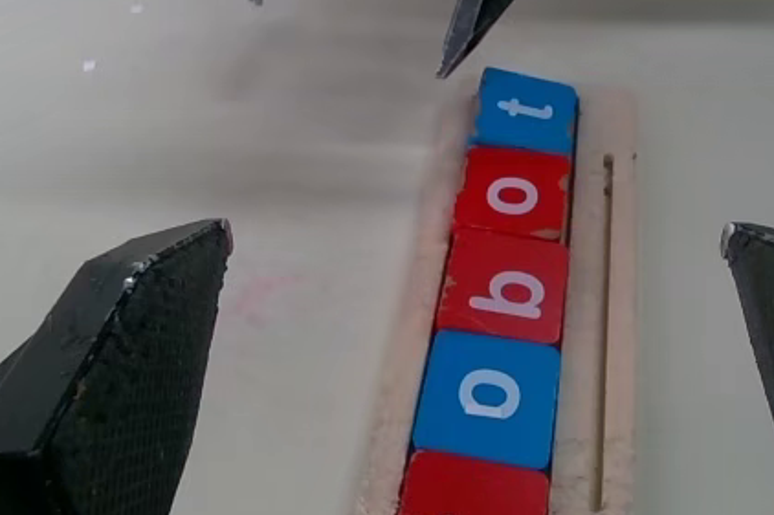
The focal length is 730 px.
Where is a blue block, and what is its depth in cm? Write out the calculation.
Location: (492, 389)
Endpoints: (425, 386), (555, 410)
Size in pixels = sqrt((555 - 425)^2 + (410 - 386)^2) = 132 px
Real size ≈ 3.0 cm
Depth = focal length * real size / size in pixels = 730 * 3.0 / 132 = 16.6 cm
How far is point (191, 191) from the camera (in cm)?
22.5
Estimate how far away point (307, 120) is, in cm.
24.1
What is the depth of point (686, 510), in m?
0.155
